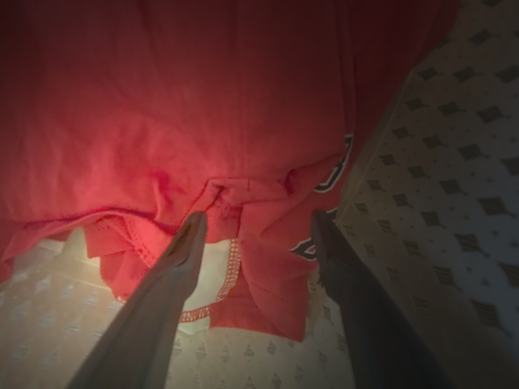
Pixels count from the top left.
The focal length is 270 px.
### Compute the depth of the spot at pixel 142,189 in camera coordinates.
12.6 centimetres.

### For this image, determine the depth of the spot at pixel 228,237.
13.1 centimetres.

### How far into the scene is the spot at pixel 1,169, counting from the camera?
11.8 centimetres.

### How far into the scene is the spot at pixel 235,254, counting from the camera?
13.7 centimetres.

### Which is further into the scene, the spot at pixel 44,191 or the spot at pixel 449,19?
The spot at pixel 44,191.

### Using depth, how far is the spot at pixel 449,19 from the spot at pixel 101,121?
14.8 centimetres.

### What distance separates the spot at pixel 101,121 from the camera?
11.7 centimetres.

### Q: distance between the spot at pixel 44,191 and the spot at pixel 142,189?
4.4 centimetres.

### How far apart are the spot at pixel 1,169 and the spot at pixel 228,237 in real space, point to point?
10.7 centimetres.

